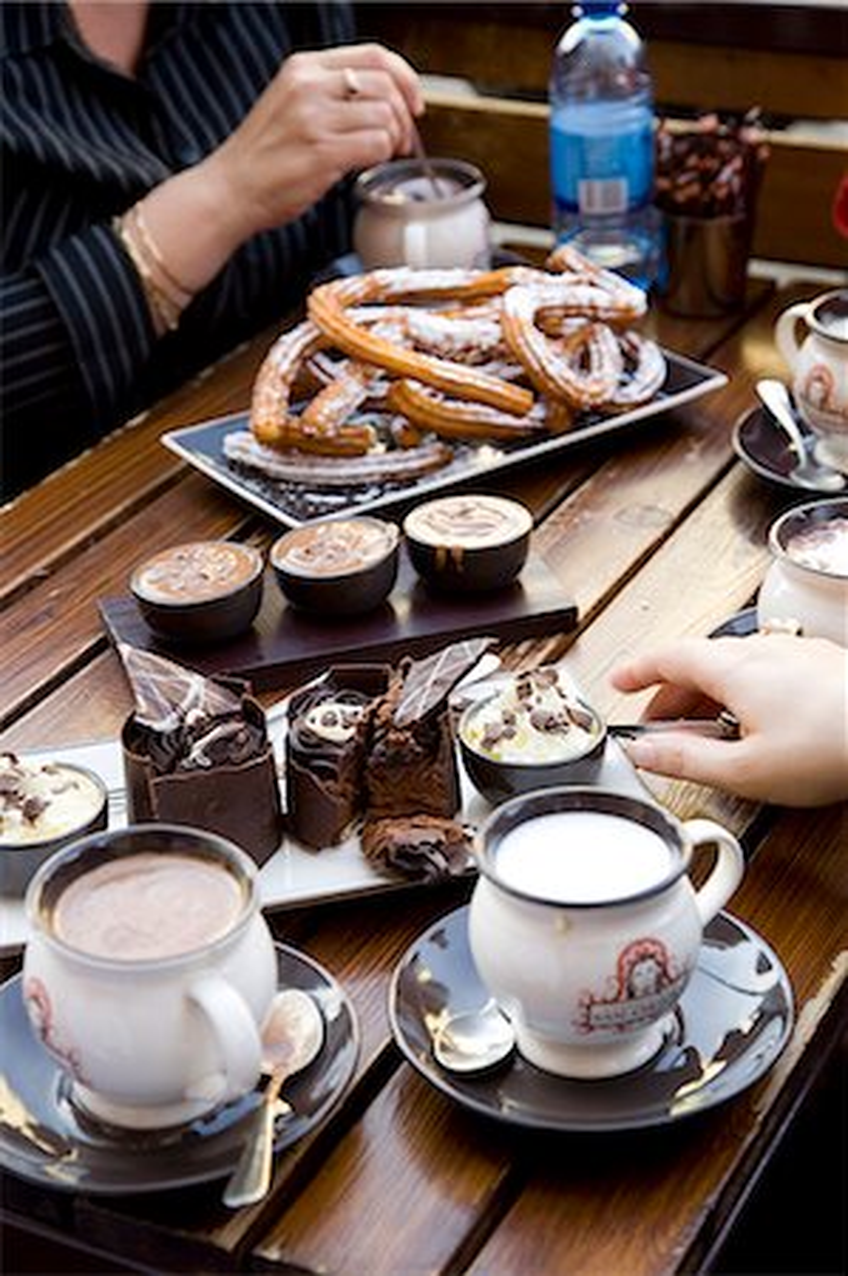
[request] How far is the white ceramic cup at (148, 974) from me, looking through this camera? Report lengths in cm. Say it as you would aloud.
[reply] One hundred fifteen centimetres
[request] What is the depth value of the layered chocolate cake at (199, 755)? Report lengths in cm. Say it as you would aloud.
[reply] One hundred thirty-two centimetres
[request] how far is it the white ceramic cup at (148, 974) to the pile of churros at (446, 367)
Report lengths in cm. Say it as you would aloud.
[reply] Fifty-nine centimetres
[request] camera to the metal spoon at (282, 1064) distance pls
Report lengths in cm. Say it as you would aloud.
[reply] One hundred twenty-two centimetres
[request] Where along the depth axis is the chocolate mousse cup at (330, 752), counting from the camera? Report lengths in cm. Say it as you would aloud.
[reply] One hundred thirty-three centimetres
